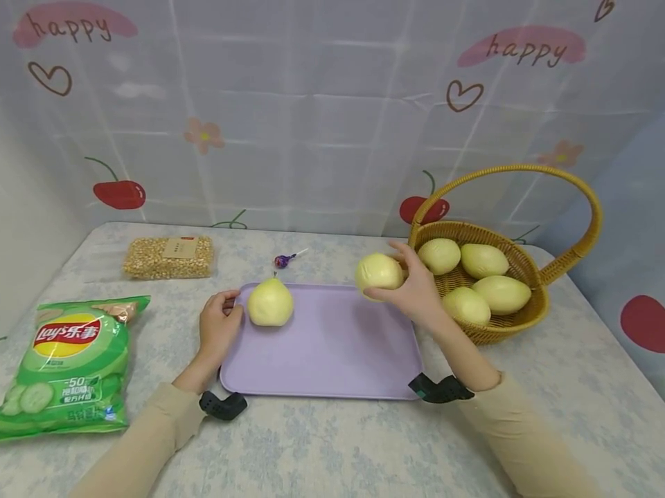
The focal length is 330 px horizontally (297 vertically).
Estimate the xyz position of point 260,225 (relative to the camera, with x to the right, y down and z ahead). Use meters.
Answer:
(-0.161, -0.058, 0.721)

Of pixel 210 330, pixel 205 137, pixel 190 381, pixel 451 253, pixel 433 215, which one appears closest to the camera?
pixel 190 381

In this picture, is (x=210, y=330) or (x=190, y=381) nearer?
(x=190, y=381)

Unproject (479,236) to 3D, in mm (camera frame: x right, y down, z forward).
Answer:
(283, -26, 679)

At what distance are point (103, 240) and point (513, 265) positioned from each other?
81.7cm

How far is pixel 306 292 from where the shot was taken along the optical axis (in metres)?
0.596

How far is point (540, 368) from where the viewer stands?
551 mm

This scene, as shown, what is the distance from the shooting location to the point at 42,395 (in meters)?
0.362

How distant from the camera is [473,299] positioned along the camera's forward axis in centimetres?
54.5

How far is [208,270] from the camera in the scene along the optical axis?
593mm

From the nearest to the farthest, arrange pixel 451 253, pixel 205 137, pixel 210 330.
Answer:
pixel 210 330, pixel 205 137, pixel 451 253

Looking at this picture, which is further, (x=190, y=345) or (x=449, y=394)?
(x=190, y=345)

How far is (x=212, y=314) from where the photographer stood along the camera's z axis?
494 mm

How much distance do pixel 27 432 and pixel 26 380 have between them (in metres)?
0.067

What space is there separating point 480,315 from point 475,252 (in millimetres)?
171

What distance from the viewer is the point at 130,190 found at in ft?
2.085

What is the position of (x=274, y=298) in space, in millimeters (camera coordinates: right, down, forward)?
(-93, 87, 513)

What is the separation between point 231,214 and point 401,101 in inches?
15.77

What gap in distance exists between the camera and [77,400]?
0.367 metres

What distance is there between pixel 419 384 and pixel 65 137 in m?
0.698

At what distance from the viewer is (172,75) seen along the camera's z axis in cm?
47.0

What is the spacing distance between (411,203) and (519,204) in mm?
207

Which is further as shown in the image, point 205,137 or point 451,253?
point 451,253
